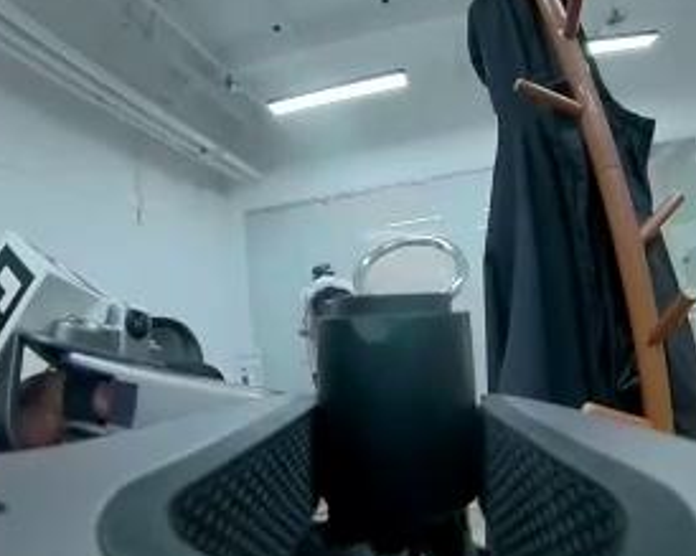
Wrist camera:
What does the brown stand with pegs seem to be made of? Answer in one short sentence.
It seems to be made of wood.
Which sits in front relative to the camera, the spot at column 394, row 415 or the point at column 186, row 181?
spot at column 394, row 415
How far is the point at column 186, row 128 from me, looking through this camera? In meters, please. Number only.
3.18
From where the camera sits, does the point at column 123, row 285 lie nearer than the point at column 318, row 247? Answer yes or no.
Yes
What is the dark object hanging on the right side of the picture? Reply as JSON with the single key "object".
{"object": "dark garment"}
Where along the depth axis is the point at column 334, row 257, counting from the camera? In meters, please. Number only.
4.12
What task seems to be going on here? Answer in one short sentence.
A gripper is holding a dark cylindrical object with a metal ring on top.
